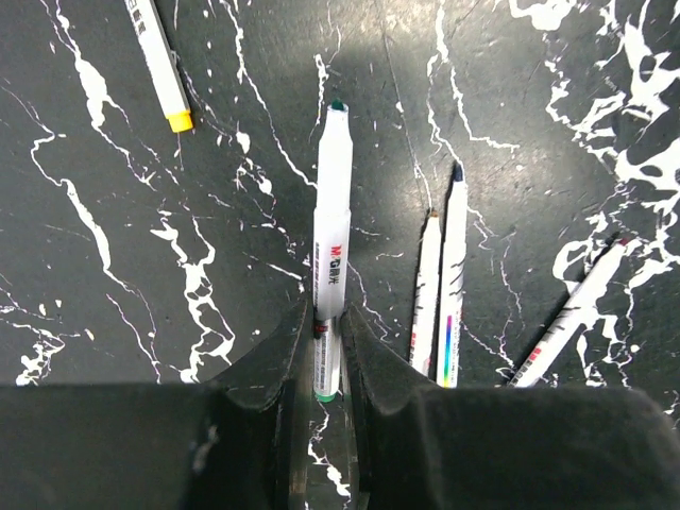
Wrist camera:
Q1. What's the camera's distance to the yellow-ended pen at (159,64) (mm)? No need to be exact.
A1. roughly 166 millimetres

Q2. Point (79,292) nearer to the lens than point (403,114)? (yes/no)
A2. no

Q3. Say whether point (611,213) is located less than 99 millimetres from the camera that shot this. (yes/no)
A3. no

